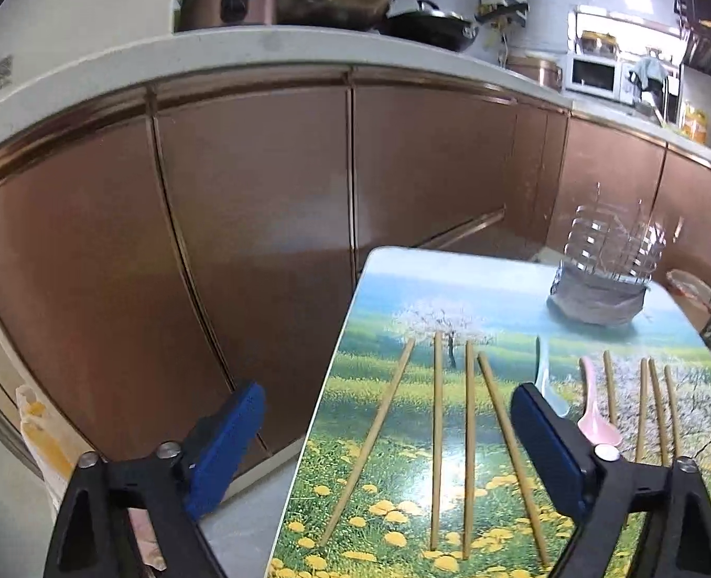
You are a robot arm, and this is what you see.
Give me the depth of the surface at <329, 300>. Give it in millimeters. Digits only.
538

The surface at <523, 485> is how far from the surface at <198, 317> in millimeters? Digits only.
405

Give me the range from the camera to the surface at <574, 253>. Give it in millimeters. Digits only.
349

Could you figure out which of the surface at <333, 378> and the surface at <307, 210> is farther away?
surface at <307, 210>

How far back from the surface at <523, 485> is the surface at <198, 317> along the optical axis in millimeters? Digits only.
180

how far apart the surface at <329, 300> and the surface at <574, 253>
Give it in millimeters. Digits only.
384

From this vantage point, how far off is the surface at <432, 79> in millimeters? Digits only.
464

